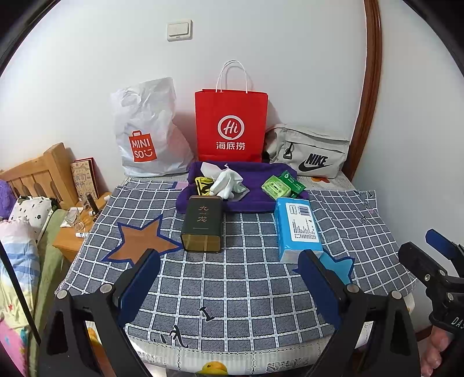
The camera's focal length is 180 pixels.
Which lies at a shorter distance from the camera: the red bag at (230, 125) or the white bag at (146, 130)?
=> the white bag
What's the distance to the orange star from the camera position?
=> 38.2 cm
Looking at the picture, what's the actual width of the dark tin?
=> 8.1 cm
What's the span of the dark tin along its longest direction?
=> 13.1 cm
distance from camera to the white gloves?
=> 44.8 cm
Which is the far one, the dark tin or the green packets?
=> the green packets
Please report the distance between the lens and the grey pouch.
=> 57.7 cm
